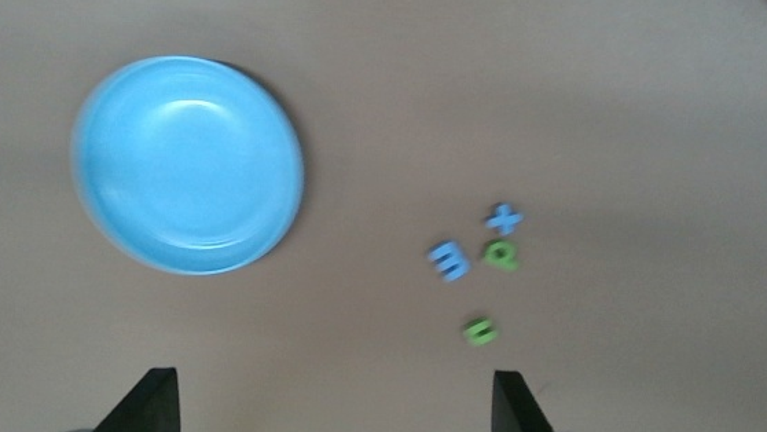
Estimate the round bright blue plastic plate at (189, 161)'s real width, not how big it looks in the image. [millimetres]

203mm

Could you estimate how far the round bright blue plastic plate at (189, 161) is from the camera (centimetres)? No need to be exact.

49cm

